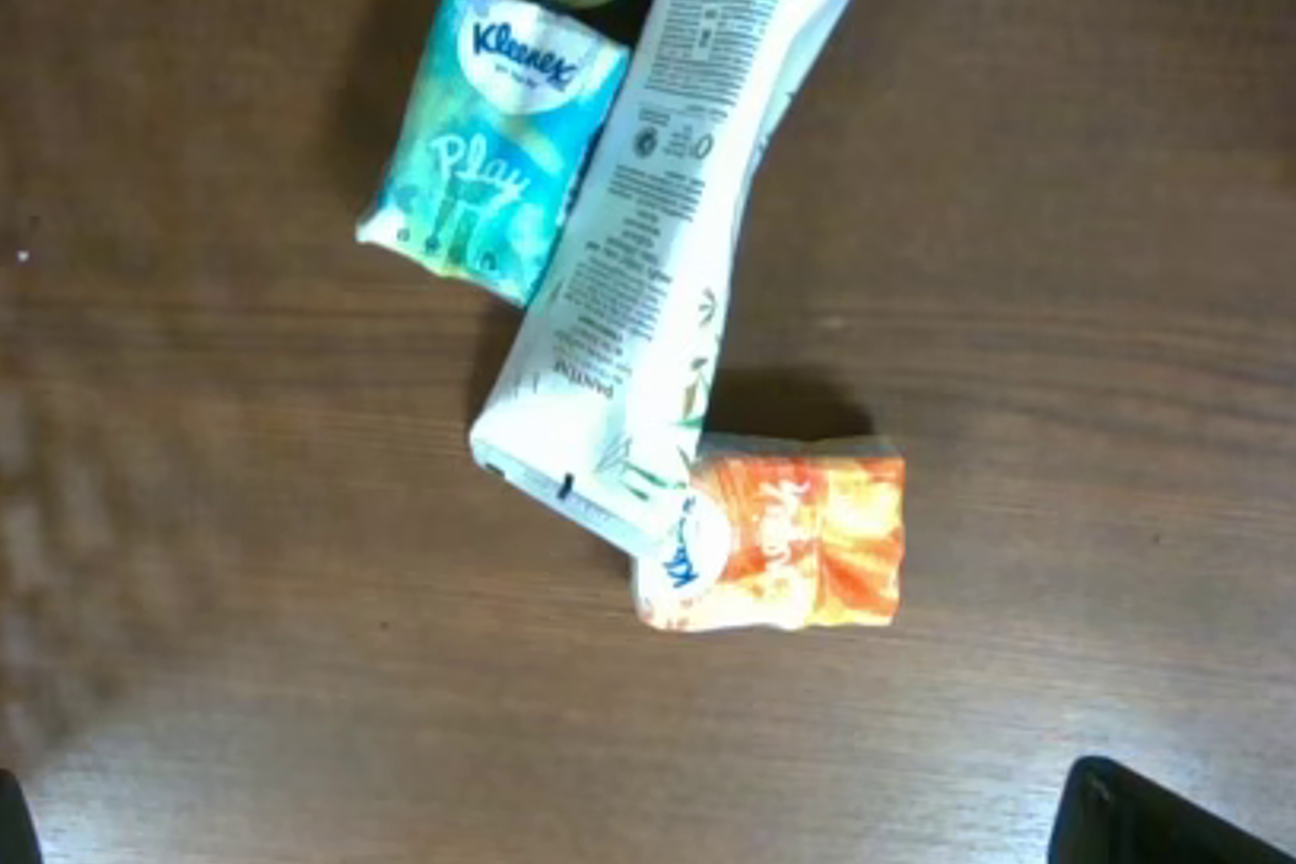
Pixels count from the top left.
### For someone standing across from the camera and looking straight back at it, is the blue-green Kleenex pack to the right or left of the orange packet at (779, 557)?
Right.

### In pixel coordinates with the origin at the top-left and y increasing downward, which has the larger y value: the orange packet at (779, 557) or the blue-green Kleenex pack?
The orange packet.

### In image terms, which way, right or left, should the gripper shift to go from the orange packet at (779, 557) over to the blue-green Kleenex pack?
Left.

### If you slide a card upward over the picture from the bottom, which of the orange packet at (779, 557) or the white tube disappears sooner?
The orange packet.

